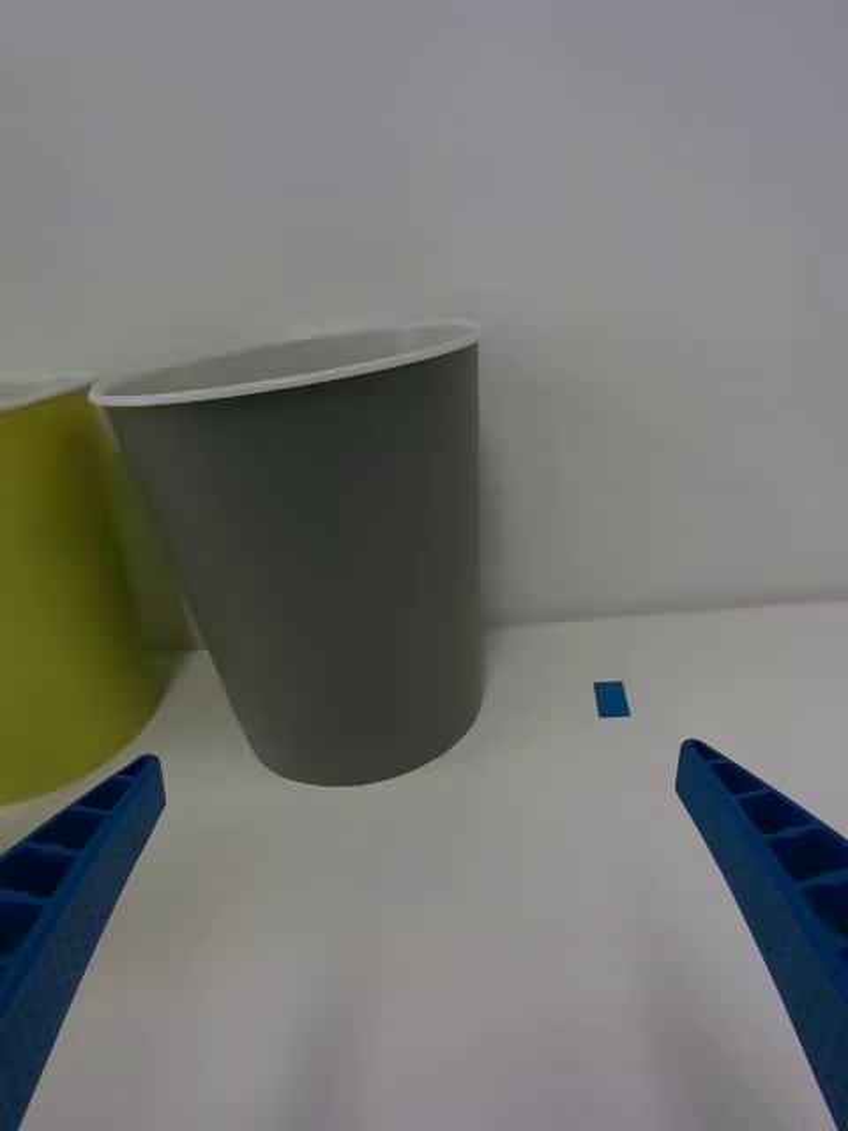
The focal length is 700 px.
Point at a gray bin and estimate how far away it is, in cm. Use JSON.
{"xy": [334, 571], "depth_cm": 33.7}
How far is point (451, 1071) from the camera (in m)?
0.252
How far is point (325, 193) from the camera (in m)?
0.430
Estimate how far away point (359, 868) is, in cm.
34.4
